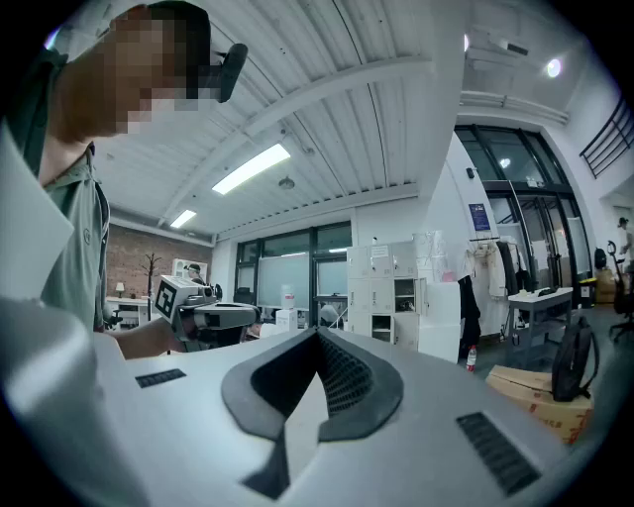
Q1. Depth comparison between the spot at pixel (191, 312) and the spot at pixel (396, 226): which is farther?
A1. the spot at pixel (396, 226)

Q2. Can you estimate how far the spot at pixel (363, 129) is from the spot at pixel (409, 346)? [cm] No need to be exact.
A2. 256 cm

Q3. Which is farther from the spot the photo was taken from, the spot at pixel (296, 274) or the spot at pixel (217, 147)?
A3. the spot at pixel (296, 274)

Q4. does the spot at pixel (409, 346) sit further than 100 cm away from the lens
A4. yes

